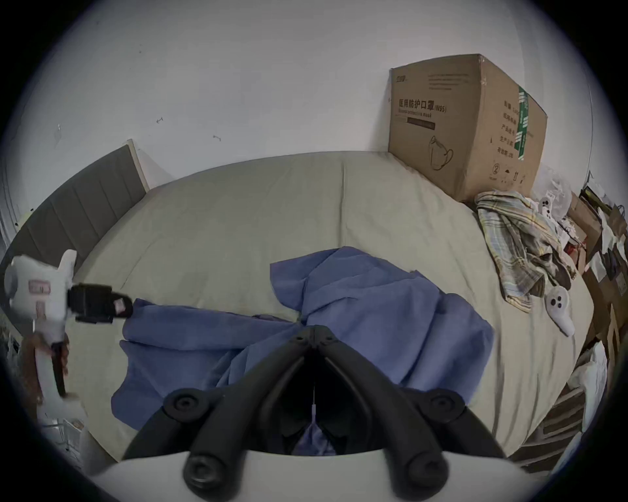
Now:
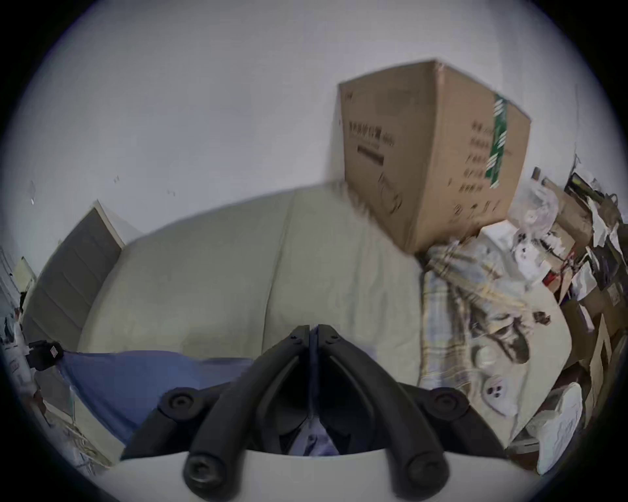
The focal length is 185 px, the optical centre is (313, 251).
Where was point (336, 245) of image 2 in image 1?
[396, 184]
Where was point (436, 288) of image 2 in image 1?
[490, 217]
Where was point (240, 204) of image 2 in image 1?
[288, 156]
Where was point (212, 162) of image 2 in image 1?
[267, 114]
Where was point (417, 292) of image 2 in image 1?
[474, 223]
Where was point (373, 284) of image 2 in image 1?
[438, 211]
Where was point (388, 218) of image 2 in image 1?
[437, 173]
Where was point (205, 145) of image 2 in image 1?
[264, 97]
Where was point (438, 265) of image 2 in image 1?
[487, 203]
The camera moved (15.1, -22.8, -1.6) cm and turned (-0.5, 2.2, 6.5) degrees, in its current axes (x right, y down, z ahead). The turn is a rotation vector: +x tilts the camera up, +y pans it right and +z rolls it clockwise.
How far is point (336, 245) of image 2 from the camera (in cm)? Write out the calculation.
In image 1: (396, 184)
Lens distortion: too large to triangulate
Estimated depth ≈ 55.6 cm
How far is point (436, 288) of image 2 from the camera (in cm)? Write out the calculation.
In image 1: (490, 217)
Lens distortion: too large to triangulate
Estimated depth ≈ 37.0 cm
